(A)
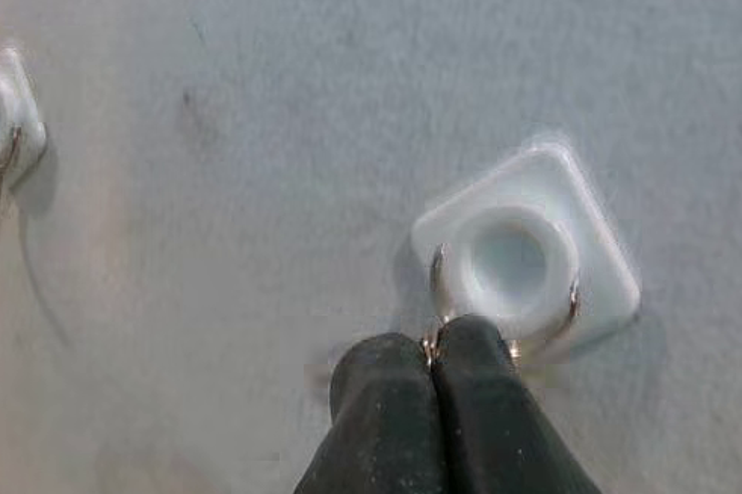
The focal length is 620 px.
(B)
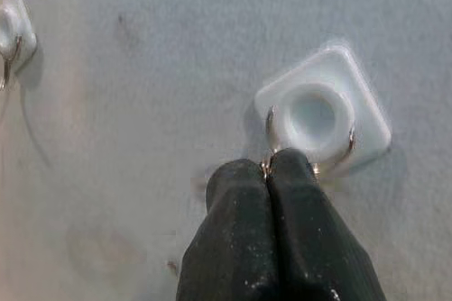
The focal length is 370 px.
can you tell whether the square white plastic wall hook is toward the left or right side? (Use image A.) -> Right
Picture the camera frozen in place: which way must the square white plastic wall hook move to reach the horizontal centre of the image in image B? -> Left
